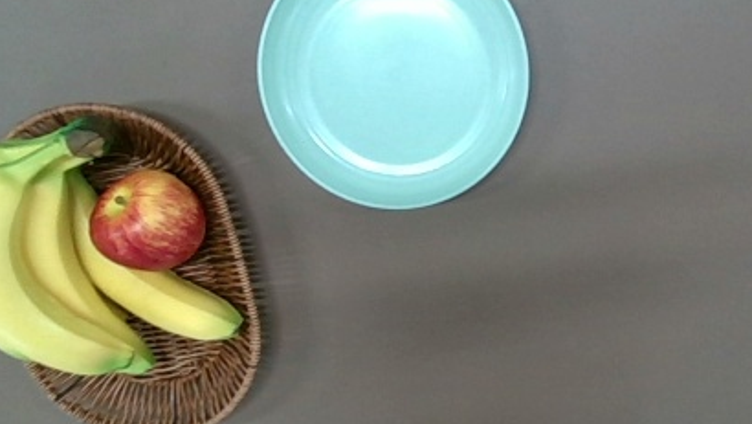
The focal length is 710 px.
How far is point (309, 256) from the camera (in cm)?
57.4
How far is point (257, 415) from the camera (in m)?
0.609
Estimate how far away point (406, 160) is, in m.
0.544
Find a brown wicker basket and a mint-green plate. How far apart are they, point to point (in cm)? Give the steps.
Brown wicker basket: pixel (199, 380), depth ≈ 58.5 cm
Mint-green plate: pixel (391, 50), depth ≈ 52.9 cm
Difference across the image ≈ 30.8 cm
Depth difference = 58.5 - 52.9 = 5.6 cm
Distance = sqrt(difference across the image^2 + depth difference^2) = sqrt(30.8^2 + 5.6^2) = 31.3 cm
